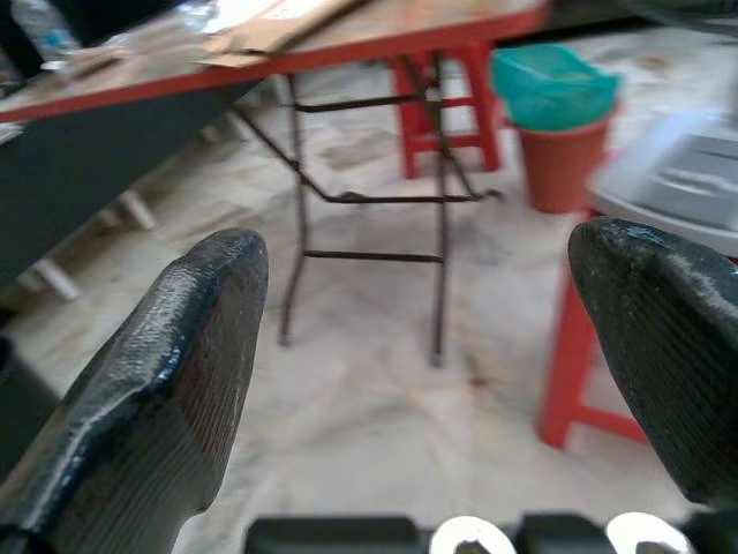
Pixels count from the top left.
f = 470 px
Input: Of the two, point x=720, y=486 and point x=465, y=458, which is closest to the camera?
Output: Point x=720, y=486.
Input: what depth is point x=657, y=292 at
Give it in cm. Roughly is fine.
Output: About 7 cm.
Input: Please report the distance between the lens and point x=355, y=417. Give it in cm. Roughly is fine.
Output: About 99 cm.
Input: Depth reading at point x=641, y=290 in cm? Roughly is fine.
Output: About 7 cm.
